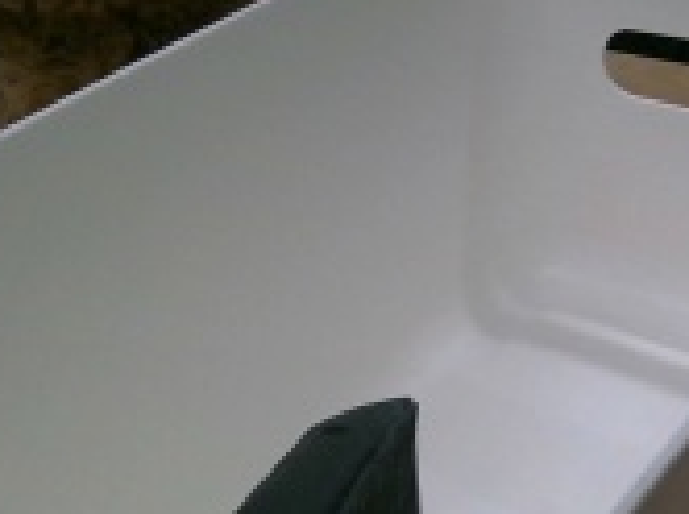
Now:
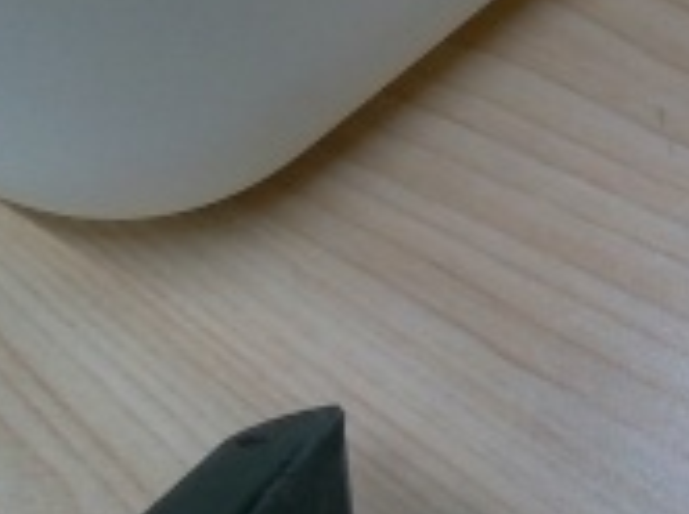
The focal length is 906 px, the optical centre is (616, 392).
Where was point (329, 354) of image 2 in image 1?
out of view
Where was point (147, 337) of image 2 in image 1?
out of view
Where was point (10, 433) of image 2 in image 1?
out of view
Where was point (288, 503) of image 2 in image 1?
on the gripper
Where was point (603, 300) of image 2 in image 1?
out of view
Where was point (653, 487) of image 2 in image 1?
out of view
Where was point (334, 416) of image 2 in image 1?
on the gripper
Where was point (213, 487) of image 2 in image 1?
on the gripper
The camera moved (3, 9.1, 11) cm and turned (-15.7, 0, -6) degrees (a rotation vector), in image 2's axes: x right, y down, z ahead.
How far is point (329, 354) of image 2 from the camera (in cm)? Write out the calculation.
In image 1: out of view, so can't triangulate
Estimated depth ≈ 12.2 cm
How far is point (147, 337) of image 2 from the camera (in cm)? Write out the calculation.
In image 1: out of view, so can't triangulate
Estimated depth ≈ 12.3 cm
